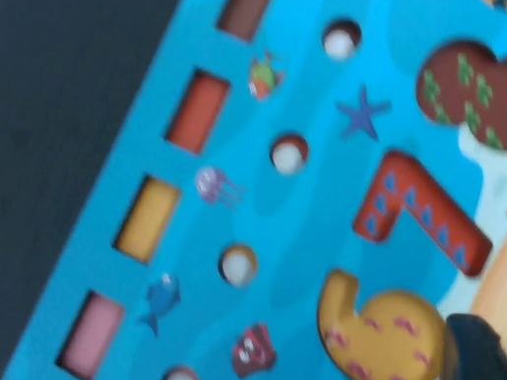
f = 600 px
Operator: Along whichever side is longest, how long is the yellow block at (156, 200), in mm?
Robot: About 25 millimetres, I think.
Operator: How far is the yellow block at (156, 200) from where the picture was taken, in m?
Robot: It's about 0.188 metres away.
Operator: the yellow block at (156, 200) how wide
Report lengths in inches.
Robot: Maybe 0.5 inches.
